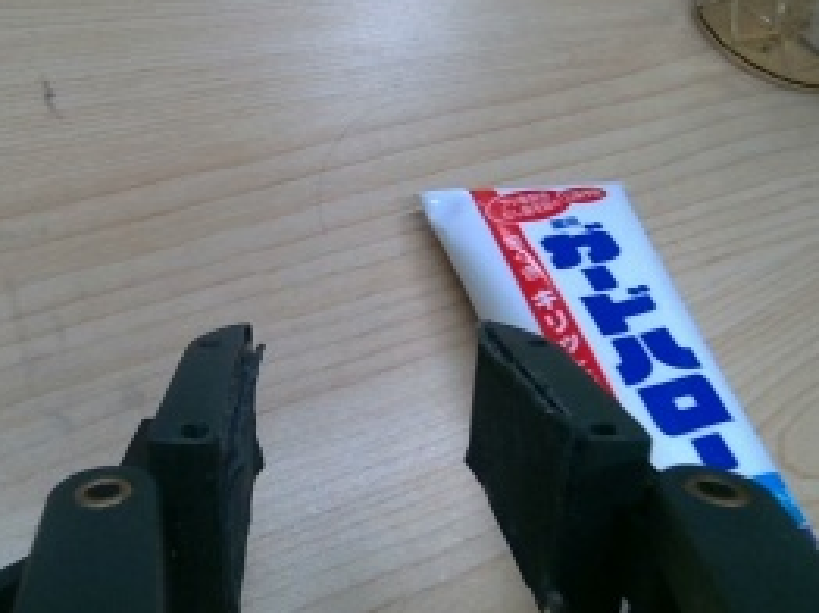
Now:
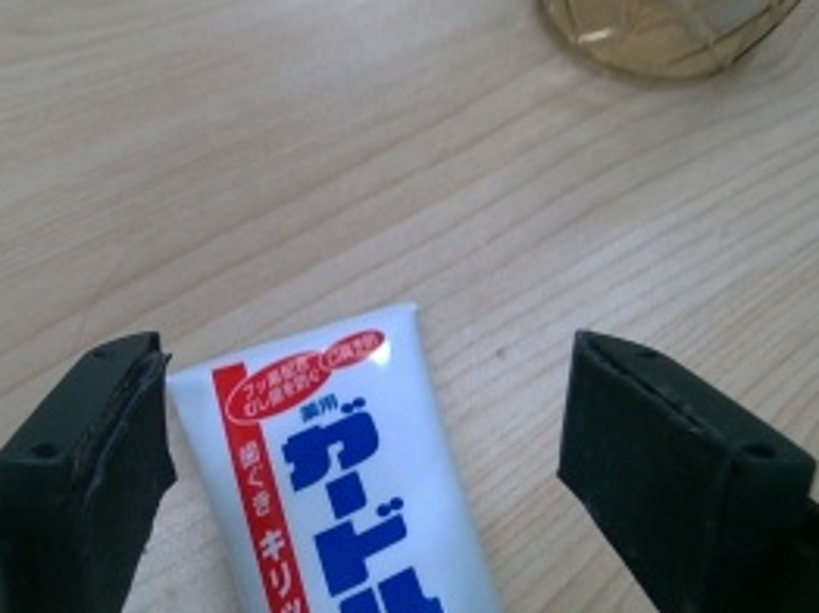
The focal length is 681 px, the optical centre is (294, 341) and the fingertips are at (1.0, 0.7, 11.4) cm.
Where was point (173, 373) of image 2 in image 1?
[422, 194]
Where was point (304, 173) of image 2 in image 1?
[513, 87]
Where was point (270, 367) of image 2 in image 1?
[518, 193]
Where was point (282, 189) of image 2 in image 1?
[496, 93]
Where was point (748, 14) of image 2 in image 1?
out of view
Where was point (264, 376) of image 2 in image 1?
[514, 197]
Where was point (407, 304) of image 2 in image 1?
[616, 182]
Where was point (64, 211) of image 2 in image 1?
[313, 69]
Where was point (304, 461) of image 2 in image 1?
[561, 252]
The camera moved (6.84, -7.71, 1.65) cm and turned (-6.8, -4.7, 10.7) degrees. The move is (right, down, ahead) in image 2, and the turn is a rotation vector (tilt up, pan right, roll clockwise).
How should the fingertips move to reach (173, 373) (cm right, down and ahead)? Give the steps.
Match in image 1: (422, 194)
Lens distortion: small
Corrected for the turn = (422, 194) rotated by (6.8, 4.7, -10.7) degrees = (447, 76)
Disparity in y = 76 − 373 = -297 px
Pixels from centre = 76 − 341 = -265 px
Depth = (focal length × move down − pixels from centre × move ahead) / disparity = (681 × (-7.71) − (-265) × 1.65) / (-297) = (-5250.51 − (-437.25)) / (-297) = -4813.26 / (-297) = 16.2 cm
Right of the camera = (x − centre x) × depth / focal length = (173 − 294) × 16.2 / 681 = -2.9 cm
Down from the camera = (y − centre y) × depth / focal length = (373 − 341) × 16.2 / 681 = 0.8 cm
From the fingertips = (right, down, depth) − fingertips = (-2.9, 0.8, 16.2) − (1.0, 0.7, 11.4) = (-3.9, 0.1, 4.8) cm
If I closed now, would that point be between the fingertips? no
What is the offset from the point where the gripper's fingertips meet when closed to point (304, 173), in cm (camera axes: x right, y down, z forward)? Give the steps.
Match in image 1: (513, 87)
Lens distortion: small
Corrected for the turn = (513, 87) rotated by (6.8, 4.7, -10.7) degrees = (527, -64)
Disparity in y = -64 − 173 = -237 px
Pixels from centre = -64 − 341 = -405 px
Depth = (focal length × move down − pixels from centre × move ahead) / disparity = (681 × (-7.71) − (-405) × 1.65) / (-237) = (-5250.51 − (-668.25)) / (-237) = -4582.26 / (-237) = 19.3 cm
Right of the camera = (x − centre x) × depth / focal length = (304 − 294) × 19.3 / 681 = 0.3 cm
Down from the camera = (y − centre y) × depth / focal length = (173 − 341) × 19.3 / 681 = -4.8 cm
From the fingertips = (right, down, depth) − fingertips = (0.3, -4.8, 19.3) − (1.0, 0.7, 11.4) = (-0.7, -5.5, 7.9) cm
If I closed now, would that point be between the fingertips? no
